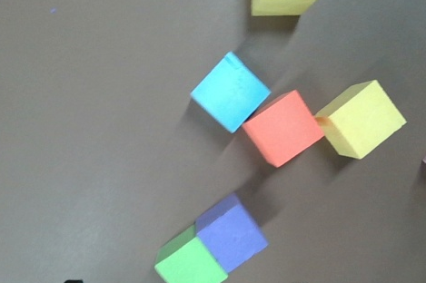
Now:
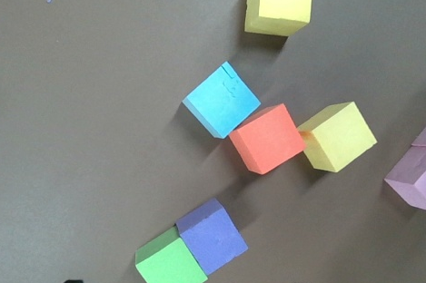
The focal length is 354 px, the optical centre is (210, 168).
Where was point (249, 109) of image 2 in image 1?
[258, 99]
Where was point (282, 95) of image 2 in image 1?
[297, 80]
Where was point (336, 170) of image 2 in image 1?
[360, 156]
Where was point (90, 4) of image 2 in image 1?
[92, 8]
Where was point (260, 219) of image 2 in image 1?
[283, 212]
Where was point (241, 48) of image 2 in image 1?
[250, 34]
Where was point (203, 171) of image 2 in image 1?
[220, 167]
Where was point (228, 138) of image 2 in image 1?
[241, 131]
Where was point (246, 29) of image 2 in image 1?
[253, 13]
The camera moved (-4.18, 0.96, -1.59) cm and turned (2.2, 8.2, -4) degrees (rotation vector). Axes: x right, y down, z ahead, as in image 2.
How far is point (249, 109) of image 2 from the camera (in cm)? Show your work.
Match in image 1: (258, 99)
Lens distortion: small
With the camera's turn undone = (258, 99) rotated by (-2.2, -8.2, 4) degrees = (211, 115)
Parallax in x = 211 − 249 = -38 px
Pixels from centre = 211 − 210 = 1 px
Depth = (focal length × move right − pixels from centre × move ahead) ÷ parallax = (354 × (-4.18) − 1 × (-1.59)) ÷ (-38) = (-1479.72 − (-1.59)) ÷ (-38) = -1478.13 ÷ (-38) = 38.9 cm
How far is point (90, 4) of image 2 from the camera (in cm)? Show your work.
Match in image 1: (92, 8)
Lens distortion: small
With the camera's turn undone = (92, 8) rotated by (-2.2, -8.2, 4) degrees = (47, 5)
Parallax in x = 47 − 90 = -43 px
Pixels from centre = 47 − 210 = -163 px
Depth = (focal length × move right − pixels from centre × move ahead) ÷ parallax = (354 × (-4.18) − (-163) × (-1.59)) ÷ (-43) = (-1479.72 − 259.17) ÷ (-43) = -1738.89 ÷ (-43) = 40.4 cm
